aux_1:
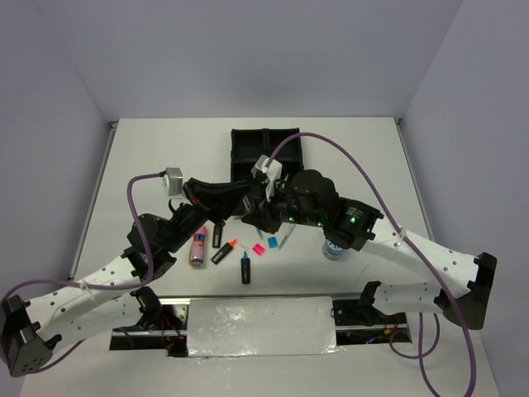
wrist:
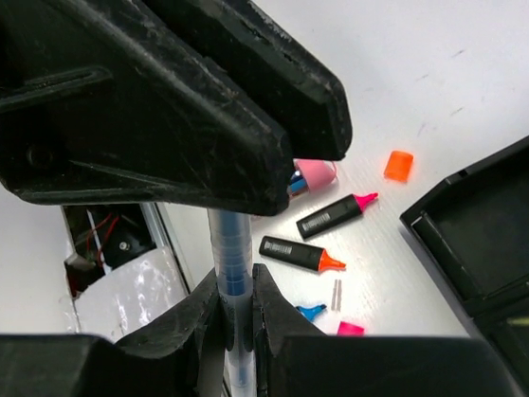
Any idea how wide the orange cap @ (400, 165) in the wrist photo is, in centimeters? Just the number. 2.9
